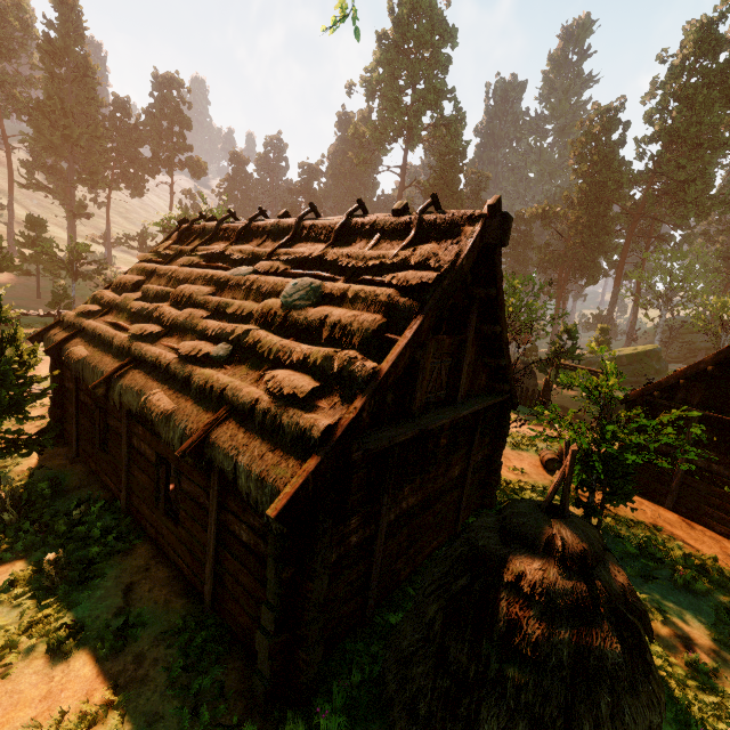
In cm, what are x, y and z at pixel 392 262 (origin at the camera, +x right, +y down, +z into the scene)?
(53, -195, 697)

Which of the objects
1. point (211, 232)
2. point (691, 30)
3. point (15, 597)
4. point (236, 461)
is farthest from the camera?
point (691, 30)

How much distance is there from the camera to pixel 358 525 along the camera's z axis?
5949 millimetres

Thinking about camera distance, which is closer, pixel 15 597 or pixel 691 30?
pixel 15 597

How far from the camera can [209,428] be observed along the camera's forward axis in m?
5.63

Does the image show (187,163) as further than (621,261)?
Yes

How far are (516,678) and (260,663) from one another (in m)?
3.53

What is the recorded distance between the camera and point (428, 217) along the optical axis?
740cm

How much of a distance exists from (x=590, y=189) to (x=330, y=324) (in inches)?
2425

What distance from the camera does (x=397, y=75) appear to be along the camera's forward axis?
57.7 metres

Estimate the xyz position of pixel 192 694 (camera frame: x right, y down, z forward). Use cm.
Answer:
(-249, 474, 526)

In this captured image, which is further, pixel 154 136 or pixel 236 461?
pixel 154 136

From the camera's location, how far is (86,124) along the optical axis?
157ft

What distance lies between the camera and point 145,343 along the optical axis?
27.5ft

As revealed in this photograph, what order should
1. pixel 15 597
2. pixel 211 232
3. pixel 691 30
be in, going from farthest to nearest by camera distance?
pixel 691 30, pixel 211 232, pixel 15 597

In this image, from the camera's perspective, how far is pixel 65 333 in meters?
11.1

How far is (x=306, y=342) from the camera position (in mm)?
6484

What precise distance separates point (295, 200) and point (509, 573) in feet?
230

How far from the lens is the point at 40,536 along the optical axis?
328 inches

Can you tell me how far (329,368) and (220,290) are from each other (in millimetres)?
5025

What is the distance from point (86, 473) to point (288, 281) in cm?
856

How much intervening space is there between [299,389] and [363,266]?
10.2ft

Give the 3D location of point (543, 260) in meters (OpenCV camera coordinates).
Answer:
(27.91, -16.32, 57.06)
